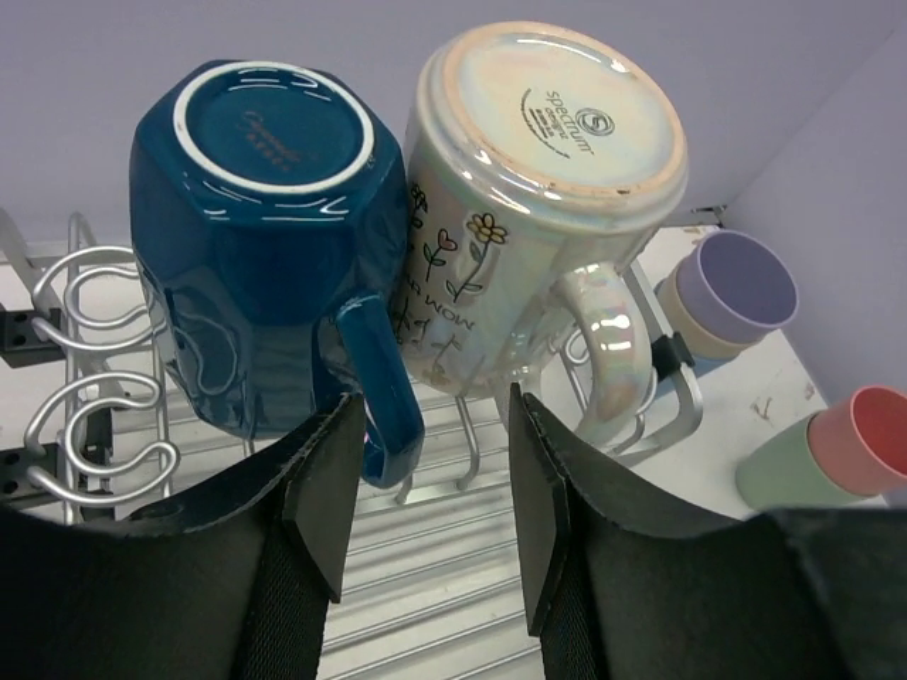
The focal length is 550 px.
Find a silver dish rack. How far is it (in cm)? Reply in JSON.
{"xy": [435, 531], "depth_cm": 44.8}
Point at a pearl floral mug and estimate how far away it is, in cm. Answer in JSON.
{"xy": [546, 148], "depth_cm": 15.2}
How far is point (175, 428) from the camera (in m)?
0.435
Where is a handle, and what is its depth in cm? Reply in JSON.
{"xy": [394, 438], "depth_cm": 16.6}
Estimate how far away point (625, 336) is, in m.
0.155
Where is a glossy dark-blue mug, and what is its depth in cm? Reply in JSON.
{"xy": [269, 180], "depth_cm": 12.6}
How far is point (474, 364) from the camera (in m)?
0.211
